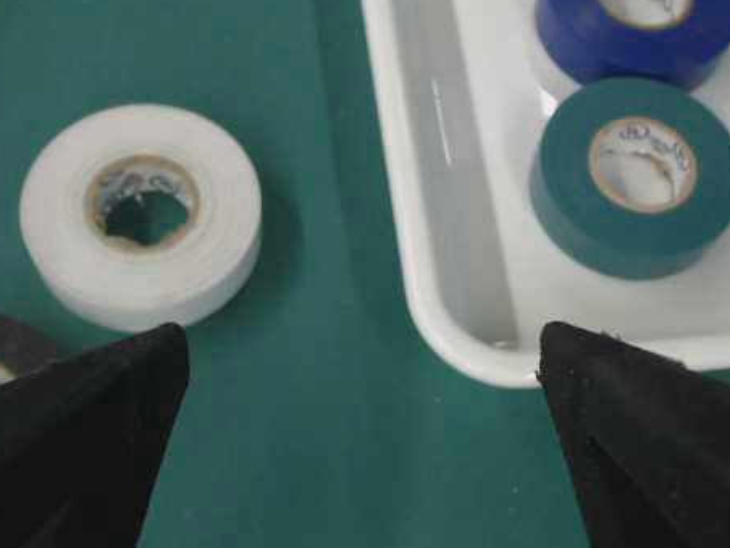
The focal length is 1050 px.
What distance separates the spot at 62,194 from the spot at 585,291?
[A] 20mm
[B] 85mm
[C] 41mm
[D] 175mm
Answer:
[D]
what depth is the spot at 62,194 at
[A] 37mm
[B] 335mm
[C] 160mm
[D] 77mm
Answer:
[B]
I need to know: is the spot at 333,154 over 300mm from the camera?
[A] No
[B] Yes
Answer:
[B]
Give me the depth of the spot at 378,461.
[A] 1495mm
[B] 699mm
[C] 326mm
[D] 152mm
Answer:
[C]
What is the distance between the camera and the spot at 538,421?
[A] 335mm
[B] 685mm
Answer:
[A]
